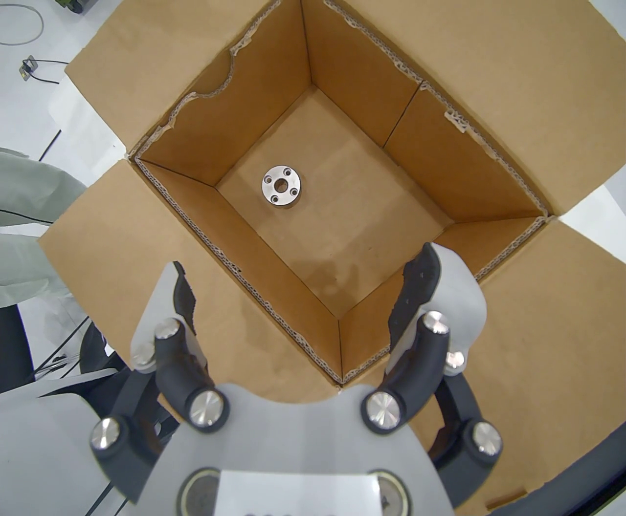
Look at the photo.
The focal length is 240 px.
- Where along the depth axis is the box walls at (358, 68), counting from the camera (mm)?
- Approx. 227mm.
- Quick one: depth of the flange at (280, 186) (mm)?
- Approx. 344mm.
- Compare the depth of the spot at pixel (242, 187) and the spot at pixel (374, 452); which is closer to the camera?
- The spot at pixel (374, 452).
